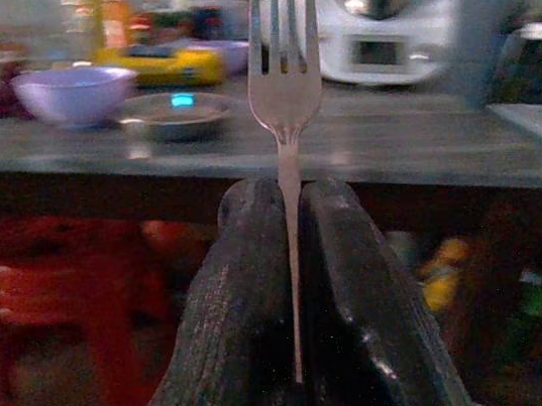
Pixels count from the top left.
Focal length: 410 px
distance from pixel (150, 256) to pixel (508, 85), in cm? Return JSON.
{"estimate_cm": 85.1}

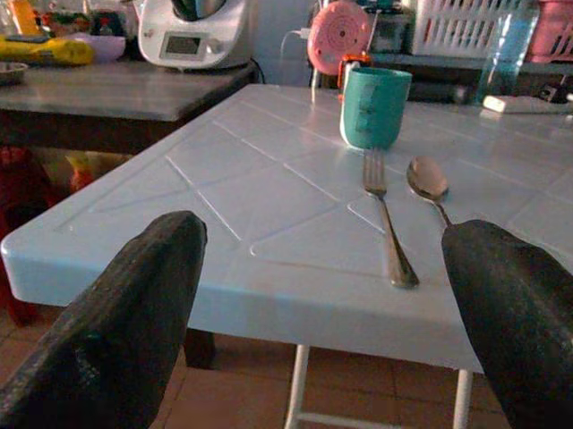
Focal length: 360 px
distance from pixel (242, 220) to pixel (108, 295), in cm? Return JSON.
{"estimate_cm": 22.9}

